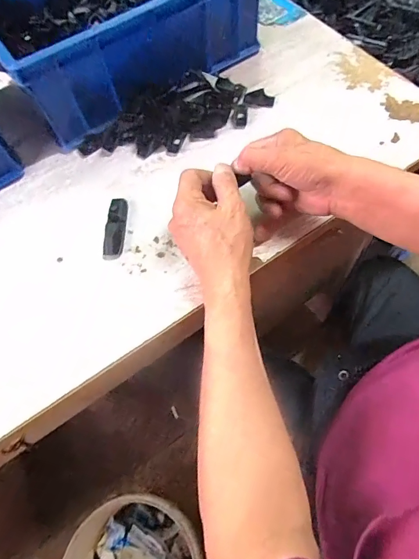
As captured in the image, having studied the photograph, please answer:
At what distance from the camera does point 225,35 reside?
0.502 metres

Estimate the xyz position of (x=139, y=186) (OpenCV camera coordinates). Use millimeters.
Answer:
(-85, -117, 470)

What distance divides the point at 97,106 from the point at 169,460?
921mm

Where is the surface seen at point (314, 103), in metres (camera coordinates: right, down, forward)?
(0.144, -0.241, 0.503)

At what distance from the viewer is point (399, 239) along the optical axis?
34.9 cm

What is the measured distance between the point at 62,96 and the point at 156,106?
11.1cm

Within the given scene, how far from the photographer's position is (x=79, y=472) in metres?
1.045

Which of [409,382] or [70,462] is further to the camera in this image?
[70,462]

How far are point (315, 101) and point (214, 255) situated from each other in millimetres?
309

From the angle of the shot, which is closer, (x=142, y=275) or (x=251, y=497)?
(x=251, y=497)

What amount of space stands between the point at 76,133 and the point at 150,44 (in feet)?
0.472

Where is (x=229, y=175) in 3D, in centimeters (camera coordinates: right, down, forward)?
(2.0, -10.4, 37.4)

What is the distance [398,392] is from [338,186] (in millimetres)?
193

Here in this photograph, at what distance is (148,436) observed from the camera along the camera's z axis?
3.607 ft

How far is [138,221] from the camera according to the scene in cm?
44.9

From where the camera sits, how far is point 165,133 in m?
0.489

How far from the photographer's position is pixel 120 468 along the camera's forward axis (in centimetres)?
105.4

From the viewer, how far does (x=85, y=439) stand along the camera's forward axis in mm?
1079

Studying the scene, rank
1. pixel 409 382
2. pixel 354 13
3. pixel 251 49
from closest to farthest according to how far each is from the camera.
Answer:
pixel 409 382 → pixel 251 49 → pixel 354 13

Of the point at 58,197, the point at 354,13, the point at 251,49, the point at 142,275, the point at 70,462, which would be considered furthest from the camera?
the point at 70,462

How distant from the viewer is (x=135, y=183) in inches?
18.61

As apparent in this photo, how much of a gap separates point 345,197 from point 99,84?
31.8cm
